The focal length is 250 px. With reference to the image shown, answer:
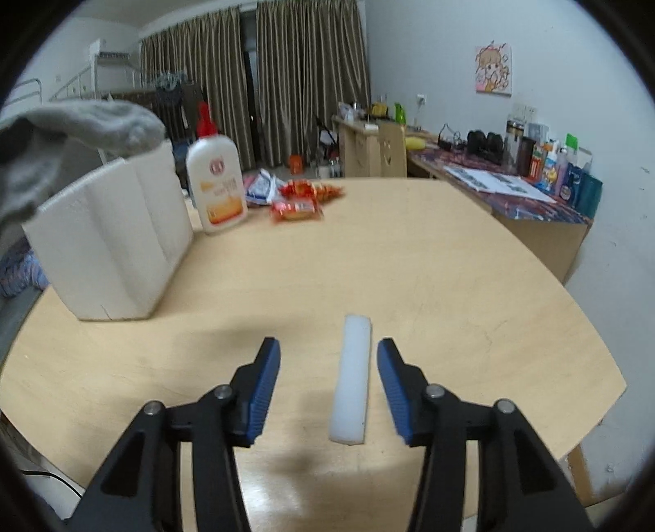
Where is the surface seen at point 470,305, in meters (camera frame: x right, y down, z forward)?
(0.143, 0.027, 0.223)

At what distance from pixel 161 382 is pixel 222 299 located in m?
0.106

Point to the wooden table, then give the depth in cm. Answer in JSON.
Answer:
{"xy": [409, 278], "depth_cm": 25.8}

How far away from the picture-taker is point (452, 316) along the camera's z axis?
0.702ft

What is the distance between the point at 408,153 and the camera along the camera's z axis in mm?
809

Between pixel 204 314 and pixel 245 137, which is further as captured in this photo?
pixel 245 137

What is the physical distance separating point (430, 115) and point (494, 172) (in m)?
1.191

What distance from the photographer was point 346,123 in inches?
75.65

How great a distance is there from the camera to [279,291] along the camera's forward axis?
9.73 inches

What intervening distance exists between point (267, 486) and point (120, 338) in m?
0.211

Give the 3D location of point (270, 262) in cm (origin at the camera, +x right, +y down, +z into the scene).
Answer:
(-6.7, -2.0, 28.9)

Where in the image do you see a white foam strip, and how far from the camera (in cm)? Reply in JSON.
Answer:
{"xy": [353, 376], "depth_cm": 16.8}

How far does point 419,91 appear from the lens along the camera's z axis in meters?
1.494

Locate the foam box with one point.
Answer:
(111, 245)

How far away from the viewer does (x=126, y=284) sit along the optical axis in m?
0.184

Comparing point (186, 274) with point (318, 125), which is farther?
point (318, 125)

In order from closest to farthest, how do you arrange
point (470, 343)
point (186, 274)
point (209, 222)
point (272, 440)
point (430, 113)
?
point (272, 440) → point (470, 343) → point (186, 274) → point (209, 222) → point (430, 113)

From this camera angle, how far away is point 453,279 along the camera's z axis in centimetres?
25.5

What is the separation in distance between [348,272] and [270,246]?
0.363 ft

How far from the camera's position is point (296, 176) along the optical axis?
2.888m
